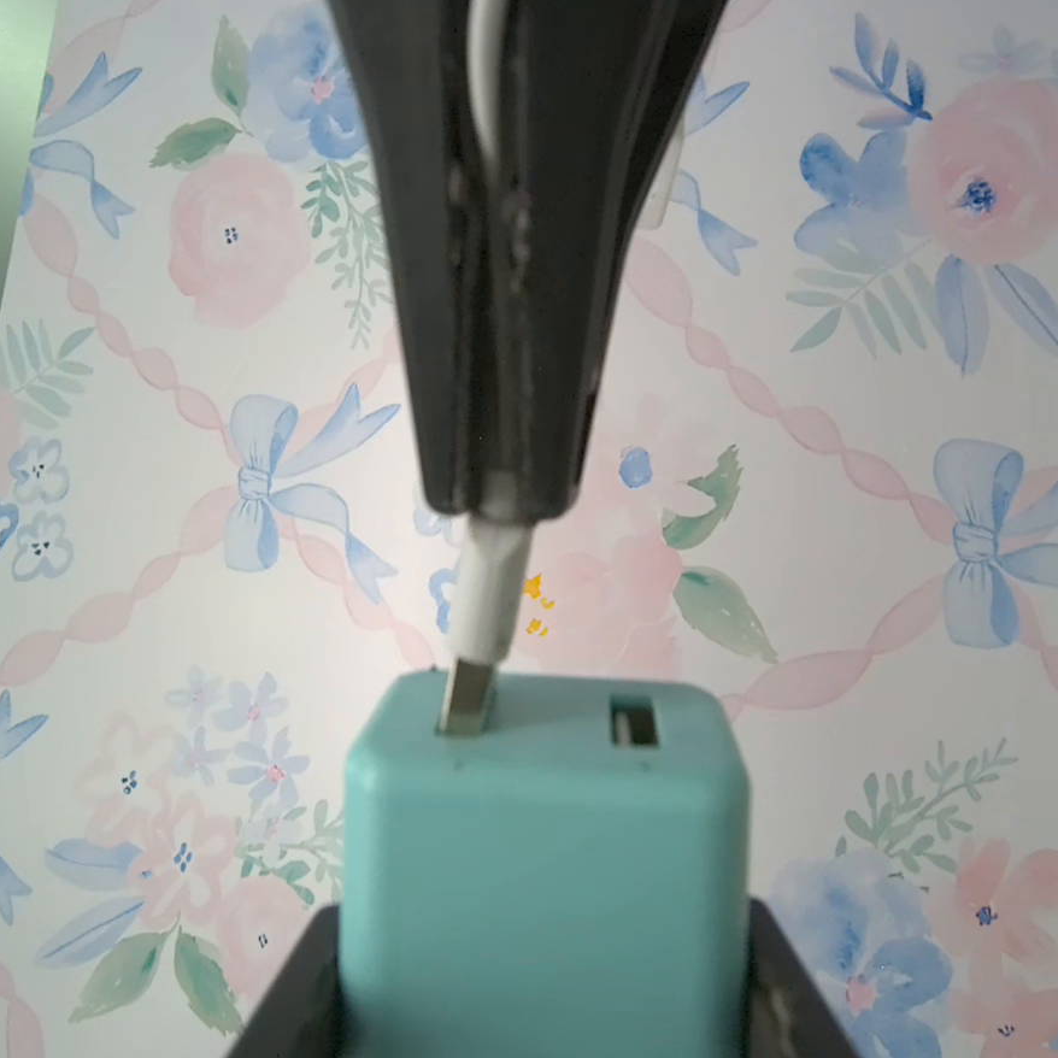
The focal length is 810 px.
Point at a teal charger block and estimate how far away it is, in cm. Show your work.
Pixel: (539, 854)
Endpoints: (339, 917), (747, 921)
Apparent size = √((747 − 339)² + (921 − 917)²) = 408 px
Physical size ≈ 4.1 cm
Distance = focal length × physical size ÷ apparent size = 810 × 4.1 ÷ 408 = 8.1 cm
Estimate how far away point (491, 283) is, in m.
0.066
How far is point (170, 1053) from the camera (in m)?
0.626
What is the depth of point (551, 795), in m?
0.079
